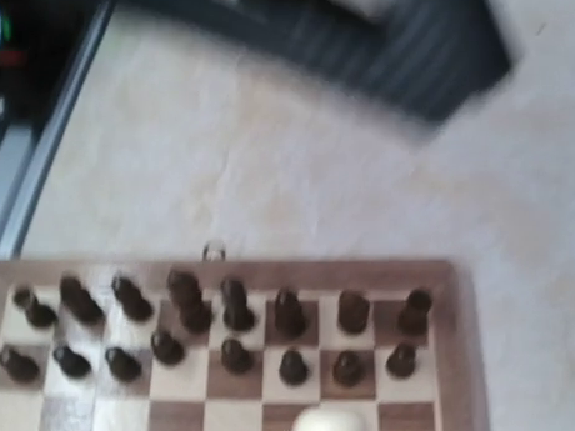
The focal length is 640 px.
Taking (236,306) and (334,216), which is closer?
(236,306)

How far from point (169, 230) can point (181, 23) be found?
0.318 metres

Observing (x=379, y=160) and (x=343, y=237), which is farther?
(x=379, y=160)

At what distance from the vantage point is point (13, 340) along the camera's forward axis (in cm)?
35.4

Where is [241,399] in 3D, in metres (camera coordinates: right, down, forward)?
(-0.025, 0.098, 0.335)

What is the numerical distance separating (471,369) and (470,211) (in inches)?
4.28

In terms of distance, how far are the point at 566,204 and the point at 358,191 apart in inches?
5.75

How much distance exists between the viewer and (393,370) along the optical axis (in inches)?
13.05

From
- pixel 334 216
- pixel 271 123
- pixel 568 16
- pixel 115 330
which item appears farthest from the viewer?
pixel 568 16

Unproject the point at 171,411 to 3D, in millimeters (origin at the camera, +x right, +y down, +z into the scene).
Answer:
(-62, 105, 332)

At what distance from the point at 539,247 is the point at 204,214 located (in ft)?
0.731

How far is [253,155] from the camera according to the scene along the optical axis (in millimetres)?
443

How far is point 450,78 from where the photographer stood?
0.096 m

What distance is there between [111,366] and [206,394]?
0.053m

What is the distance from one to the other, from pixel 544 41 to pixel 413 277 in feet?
0.858

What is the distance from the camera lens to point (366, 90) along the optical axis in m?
0.101

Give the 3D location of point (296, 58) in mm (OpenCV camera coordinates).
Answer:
(1, -26, 104)

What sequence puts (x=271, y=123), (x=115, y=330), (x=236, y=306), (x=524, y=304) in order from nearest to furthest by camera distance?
(x=236, y=306)
(x=115, y=330)
(x=524, y=304)
(x=271, y=123)

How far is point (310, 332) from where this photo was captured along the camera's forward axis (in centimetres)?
35.2

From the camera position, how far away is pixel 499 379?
35.9cm

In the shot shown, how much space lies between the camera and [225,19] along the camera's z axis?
0.104m

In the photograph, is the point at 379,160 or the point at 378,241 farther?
the point at 379,160

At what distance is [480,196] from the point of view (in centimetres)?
42.2
